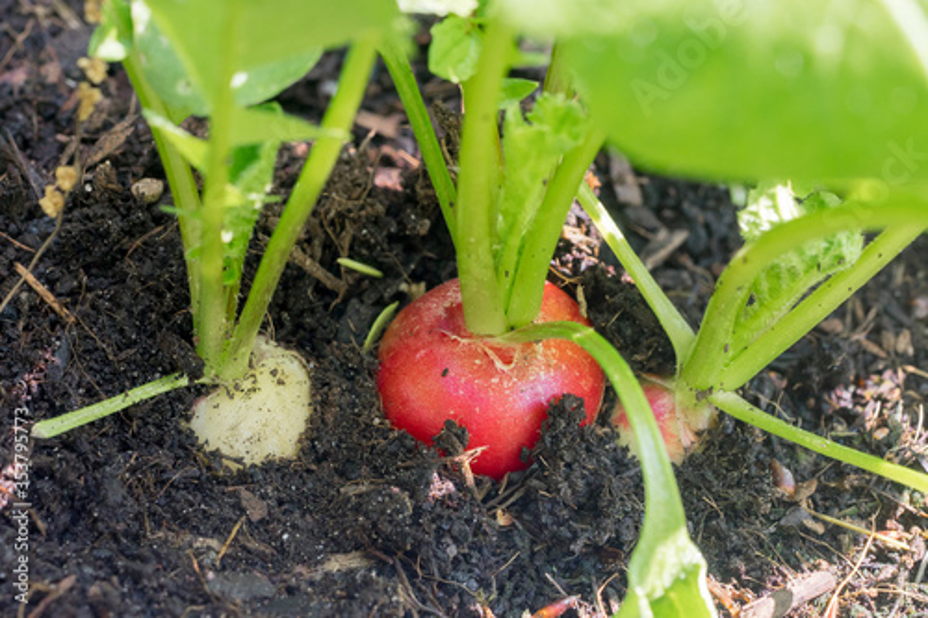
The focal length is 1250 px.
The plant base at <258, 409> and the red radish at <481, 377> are 1.2 inches apart.
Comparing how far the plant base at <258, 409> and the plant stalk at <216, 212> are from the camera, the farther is the plant base.
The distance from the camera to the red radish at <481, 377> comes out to 6.9 inches.
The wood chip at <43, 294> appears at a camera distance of 7.1 inches.
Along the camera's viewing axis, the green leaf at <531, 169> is 6.1 inches out.
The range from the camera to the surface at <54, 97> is 8.2 inches.
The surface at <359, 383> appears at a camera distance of 7.2 inches.
